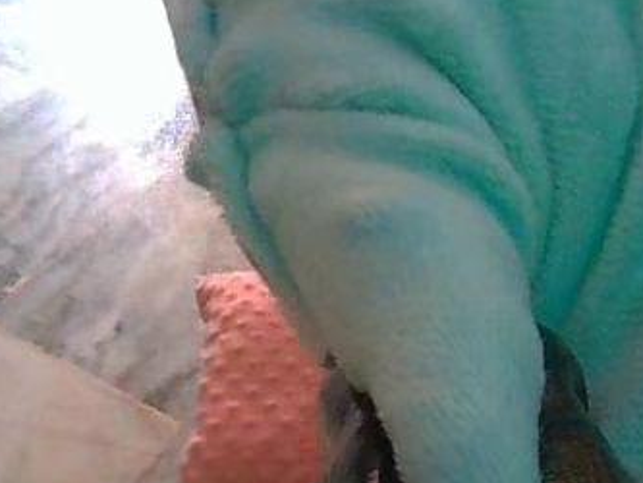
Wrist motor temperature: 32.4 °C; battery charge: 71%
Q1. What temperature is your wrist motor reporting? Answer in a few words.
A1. 32.4 °C

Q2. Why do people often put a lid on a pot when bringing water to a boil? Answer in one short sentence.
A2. The lid traps heat so the water boils sooner.

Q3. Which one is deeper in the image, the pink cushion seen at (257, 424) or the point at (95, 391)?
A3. The point at (95, 391)

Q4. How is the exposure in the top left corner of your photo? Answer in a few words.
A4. Overexposed and washed out.

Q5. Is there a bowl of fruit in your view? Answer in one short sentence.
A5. No, there is no bowl of fruit in view.

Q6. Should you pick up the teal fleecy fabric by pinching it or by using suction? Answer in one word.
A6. Pinching

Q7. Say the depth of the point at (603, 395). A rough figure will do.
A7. Approximately 10 centimeters

